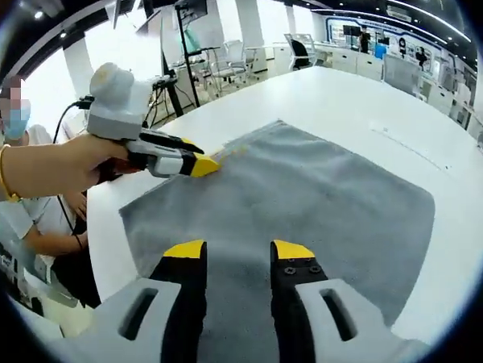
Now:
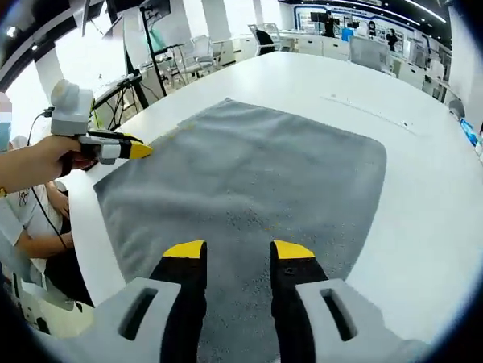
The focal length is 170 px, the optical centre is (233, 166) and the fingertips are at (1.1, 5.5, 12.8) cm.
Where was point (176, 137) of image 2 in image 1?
[224, 163]
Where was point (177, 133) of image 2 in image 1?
[224, 158]
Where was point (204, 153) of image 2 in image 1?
[260, 191]
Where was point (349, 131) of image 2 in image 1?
[406, 180]
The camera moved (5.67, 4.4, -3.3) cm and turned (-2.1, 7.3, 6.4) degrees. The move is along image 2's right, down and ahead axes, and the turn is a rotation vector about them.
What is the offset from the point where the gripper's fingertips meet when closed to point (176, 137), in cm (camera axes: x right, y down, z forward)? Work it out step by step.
In image 1: (224, 163)
Lens distortion: too large to triangulate
Depth ~ 31.3 cm
Right of the camera ~ -11.1 cm
Down from the camera ~ -5.7 cm
Offset = (right, down, depth) - fingertips = (-11.1, -5.7, 31.3) - (1.1, 5.5, 12.8) = (-12.2, -11.2, 18.5) cm
Would the fingertips close on that exact spot? no
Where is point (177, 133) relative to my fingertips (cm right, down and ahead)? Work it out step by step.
In image 1: (224, 158)
Lens distortion: too large to triangulate
Depth ~ 32.4 cm
Right of the camera ~ -11.3 cm
Down from the camera ~ -6.7 cm
Offset = (right, down, depth) - fingertips = (-11.3, -6.7, 32.4) - (1.1, 5.5, 12.8) = (-12.4, -12.2, 19.6) cm
Would the fingertips close on that exact spot? no
